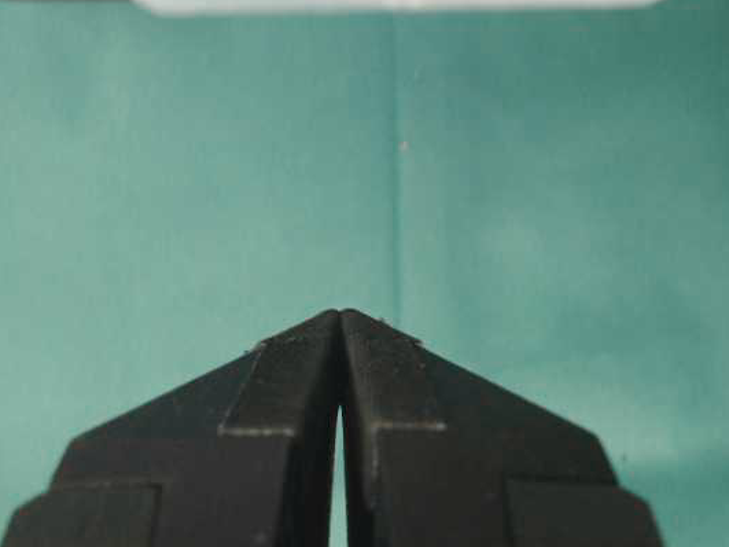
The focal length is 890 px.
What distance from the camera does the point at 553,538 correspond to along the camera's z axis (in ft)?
0.24

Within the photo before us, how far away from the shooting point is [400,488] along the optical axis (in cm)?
7.8

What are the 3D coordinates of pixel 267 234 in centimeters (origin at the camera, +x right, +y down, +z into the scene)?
(-3.5, -1.4, 31.9)

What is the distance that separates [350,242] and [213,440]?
9.50 inches

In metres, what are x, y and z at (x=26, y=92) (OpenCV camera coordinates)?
(-0.113, -0.061, 0.297)

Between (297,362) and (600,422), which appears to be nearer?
(297,362)

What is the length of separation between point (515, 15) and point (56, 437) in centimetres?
22.3

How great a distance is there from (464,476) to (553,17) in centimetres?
27.0

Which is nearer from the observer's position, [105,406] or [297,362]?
[297,362]

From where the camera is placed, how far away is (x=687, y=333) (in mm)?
353

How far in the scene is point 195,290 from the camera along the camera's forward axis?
319 millimetres

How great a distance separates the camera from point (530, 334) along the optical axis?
1.119 ft

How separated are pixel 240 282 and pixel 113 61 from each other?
3.44 inches

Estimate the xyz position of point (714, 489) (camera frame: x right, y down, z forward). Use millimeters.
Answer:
(143, 89, 368)

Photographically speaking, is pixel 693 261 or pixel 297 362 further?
pixel 693 261

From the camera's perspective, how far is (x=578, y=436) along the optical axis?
89 millimetres

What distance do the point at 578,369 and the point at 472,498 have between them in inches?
11.02

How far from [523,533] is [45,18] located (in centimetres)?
27.2

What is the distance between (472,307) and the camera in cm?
33.5

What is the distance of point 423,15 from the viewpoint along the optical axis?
0.31m

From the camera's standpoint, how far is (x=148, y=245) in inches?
12.32
